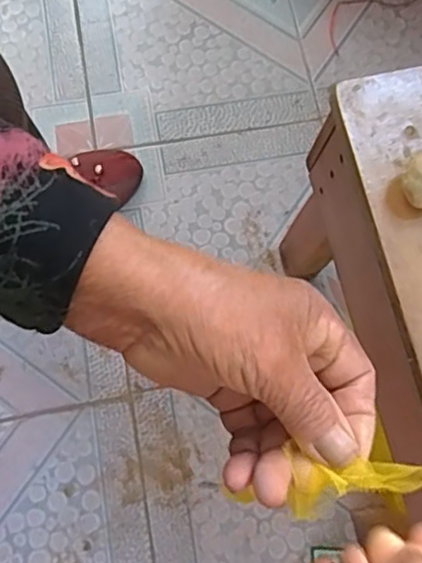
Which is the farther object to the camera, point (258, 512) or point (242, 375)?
point (258, 512)

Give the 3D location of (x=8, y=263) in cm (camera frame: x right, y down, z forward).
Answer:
(-8.0, -0.8, 25.1)

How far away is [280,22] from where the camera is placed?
868 millimetres

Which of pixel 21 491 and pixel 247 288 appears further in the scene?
pixel 21 491

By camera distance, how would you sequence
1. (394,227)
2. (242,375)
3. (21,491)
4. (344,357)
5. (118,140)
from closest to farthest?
(242,375), (344,357), (394,227), (21,491), (118,140)

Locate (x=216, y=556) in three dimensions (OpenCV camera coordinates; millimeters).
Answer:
(7, 293, 729)

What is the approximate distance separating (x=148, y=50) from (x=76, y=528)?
1.968 ft

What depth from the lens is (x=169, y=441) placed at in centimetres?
74.5

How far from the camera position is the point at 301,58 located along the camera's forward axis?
85.4cm

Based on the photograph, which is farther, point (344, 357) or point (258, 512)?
point (258, 512)

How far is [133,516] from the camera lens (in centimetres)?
72.9

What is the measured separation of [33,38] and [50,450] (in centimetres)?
54.2

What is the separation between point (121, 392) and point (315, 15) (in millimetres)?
586

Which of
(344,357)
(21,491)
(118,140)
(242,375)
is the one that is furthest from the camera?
(118,140)

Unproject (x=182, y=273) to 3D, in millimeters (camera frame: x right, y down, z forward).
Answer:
(-11, -4, 249)

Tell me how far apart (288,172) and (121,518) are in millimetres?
454

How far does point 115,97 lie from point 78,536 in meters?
0.529

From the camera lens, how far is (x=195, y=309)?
0.246 m

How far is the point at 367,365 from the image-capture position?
284mm

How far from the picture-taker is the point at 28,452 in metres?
0.734

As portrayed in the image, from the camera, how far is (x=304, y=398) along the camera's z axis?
260 mm

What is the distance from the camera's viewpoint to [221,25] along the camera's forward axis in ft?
2.837
